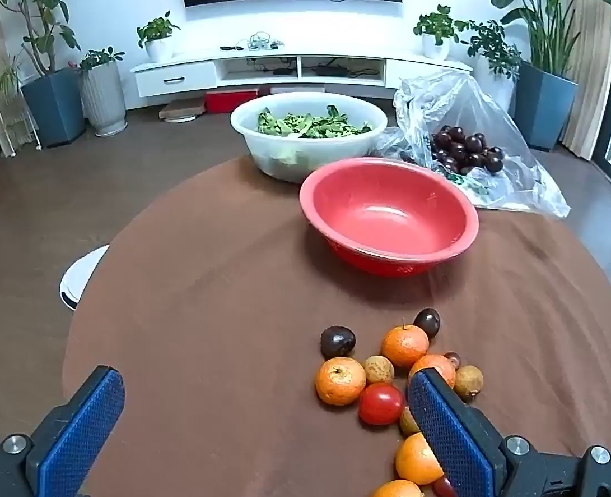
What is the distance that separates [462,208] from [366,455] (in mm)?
275

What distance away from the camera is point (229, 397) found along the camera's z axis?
0.25 metres

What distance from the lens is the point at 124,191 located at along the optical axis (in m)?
1.41

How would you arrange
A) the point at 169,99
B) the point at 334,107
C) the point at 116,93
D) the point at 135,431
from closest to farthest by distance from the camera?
the point at 135,431
the point at 334,107
the point at 116,93
the point at 169,99

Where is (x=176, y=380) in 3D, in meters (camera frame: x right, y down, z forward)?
(-0.106, 0.109, 0.257)

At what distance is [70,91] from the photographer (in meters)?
1.79

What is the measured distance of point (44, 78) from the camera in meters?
1.58

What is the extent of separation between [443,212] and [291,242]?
0.19 metres

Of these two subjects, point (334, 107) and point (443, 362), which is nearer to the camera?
point (443, 362)

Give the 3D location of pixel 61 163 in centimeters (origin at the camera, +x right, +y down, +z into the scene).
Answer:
(-150.8, -57.0, 173.4)

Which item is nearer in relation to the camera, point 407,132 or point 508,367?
point 508,367

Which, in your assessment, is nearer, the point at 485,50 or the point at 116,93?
the point at 485,50

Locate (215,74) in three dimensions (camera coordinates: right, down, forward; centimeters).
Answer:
(-50.7, -104.4, 183.1)

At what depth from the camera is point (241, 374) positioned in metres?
0.27

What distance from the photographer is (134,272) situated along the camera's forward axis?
13.84 inches

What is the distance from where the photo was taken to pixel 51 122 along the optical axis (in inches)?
71.61

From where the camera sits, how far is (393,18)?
182.3 cm

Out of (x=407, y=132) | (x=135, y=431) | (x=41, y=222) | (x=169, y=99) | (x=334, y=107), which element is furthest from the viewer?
(x=169, y=99)

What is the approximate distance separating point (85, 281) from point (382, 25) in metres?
2.20

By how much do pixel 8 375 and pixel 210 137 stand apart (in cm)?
154.1

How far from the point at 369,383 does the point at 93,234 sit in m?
1.29

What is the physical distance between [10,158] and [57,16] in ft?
3.95

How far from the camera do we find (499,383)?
0.838ft
